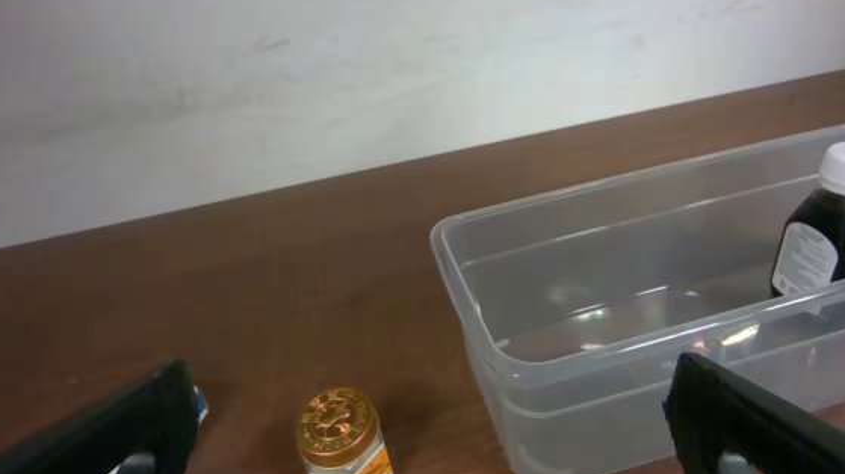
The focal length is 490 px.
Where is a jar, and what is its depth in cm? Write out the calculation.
Pixel: (339, 432)
Endpoints: (298, 433), (381, 433)
Apparent size = 381 − 298 = 83 px
Actual size ≈ 4.0 cm
Depth = focal length × actual size ÷ apparent size = 490 × 4.0 ÷ 83 = 23.6 cm
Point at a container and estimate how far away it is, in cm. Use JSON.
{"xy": [605, 273], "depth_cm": 34.0}
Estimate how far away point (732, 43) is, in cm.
66.3
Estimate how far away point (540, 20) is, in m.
0.596
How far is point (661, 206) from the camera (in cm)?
32.4
